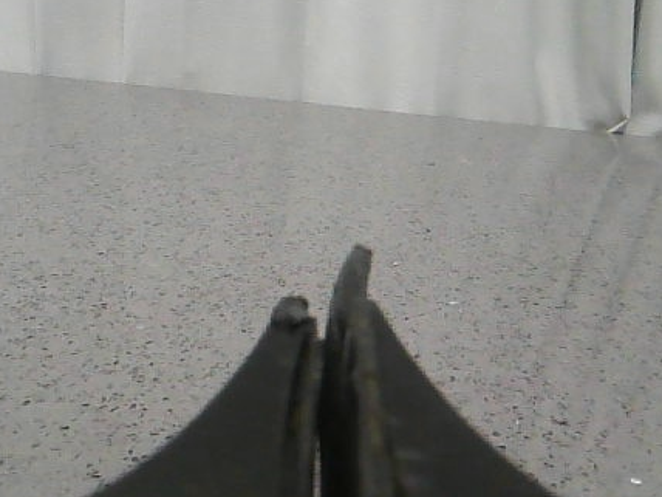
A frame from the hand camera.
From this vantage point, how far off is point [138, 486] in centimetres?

about 6.5 centimetres

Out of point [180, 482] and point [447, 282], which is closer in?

point [180, 482]

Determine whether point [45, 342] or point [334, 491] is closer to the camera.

point [334, 491]

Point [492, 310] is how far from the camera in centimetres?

about 38.4 centimetres

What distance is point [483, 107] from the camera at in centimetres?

about 78.0 centimetres

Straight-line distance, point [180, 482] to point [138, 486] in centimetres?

about 0.3 centimetres

